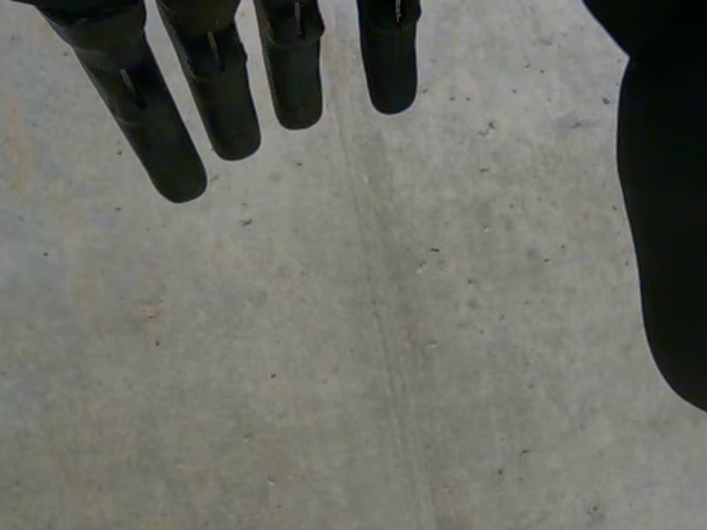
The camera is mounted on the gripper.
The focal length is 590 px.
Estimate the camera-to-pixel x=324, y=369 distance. 65 centimetres
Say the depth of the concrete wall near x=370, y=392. 66 centimetres
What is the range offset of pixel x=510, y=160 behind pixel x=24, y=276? 14 centimetres
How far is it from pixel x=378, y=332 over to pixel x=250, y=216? 19 centimetres
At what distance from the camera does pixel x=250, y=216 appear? 67 centimetres
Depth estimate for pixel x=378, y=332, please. 68 centimetres
